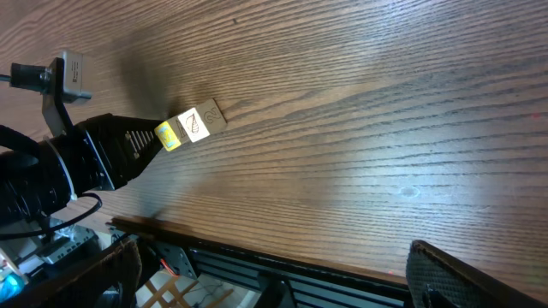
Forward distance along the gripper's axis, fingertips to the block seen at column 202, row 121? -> 184 mm
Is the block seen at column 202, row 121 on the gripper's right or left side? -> Left
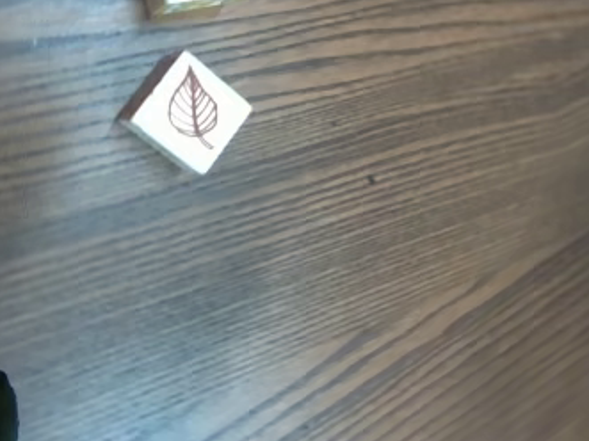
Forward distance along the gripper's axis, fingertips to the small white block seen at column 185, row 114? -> 110 mm
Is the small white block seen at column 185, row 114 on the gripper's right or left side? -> Left
